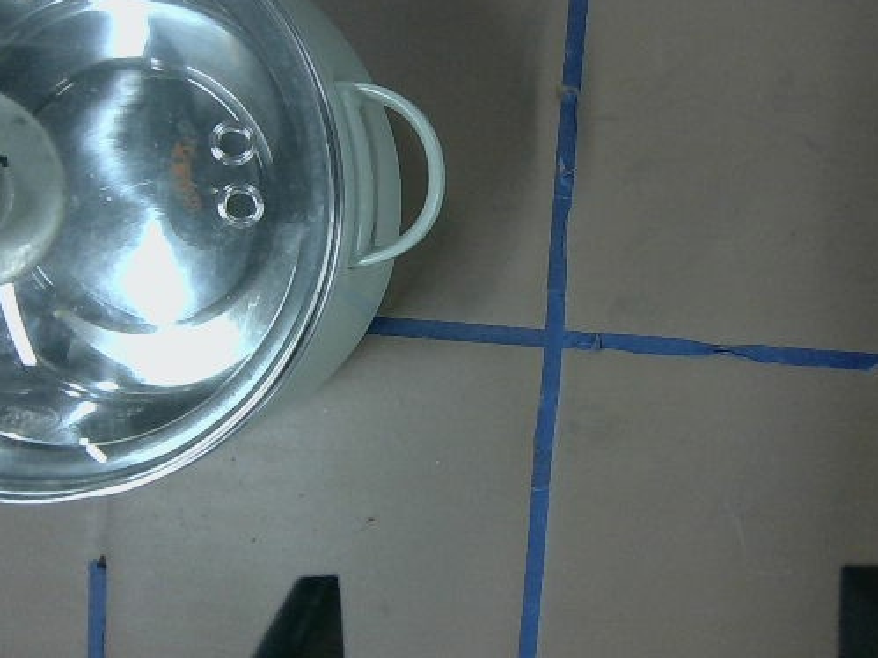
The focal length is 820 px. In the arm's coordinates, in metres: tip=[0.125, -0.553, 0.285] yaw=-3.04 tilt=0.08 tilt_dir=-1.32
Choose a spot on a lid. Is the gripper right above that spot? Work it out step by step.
Lid: at (146, 160)
Going straight down, the gripper lands at: (555, 383)
Gap right in the picture ≈ -0.182 m
Gap up in the picture ≈ 0.114 m
Picture right, in the arm's axes = (cos(yaw), sin(yaw)) = (cos(-3.04), sin(-3.04)) = (-0.995, -0.101)
Picture up, in the arm's axes = (-sin(yaw), cos(yaw)) = (0.101, -0.995)
Move = gap right × picture right + gap up × picture up = -0.182 × (-0.995, -0.101) + 0.114 × (0.101, -0.995) = (0.193, -0.095) m
Target = tip + move = (0.125, -0.553) + (0.193, -0.095) = (0.318, -0.648) m
Distance to move = √(0.193² + (-0.095)²) = 0.215 m
Lined up (within 0.02 m)? 0.215 ≥ 0.02, so no
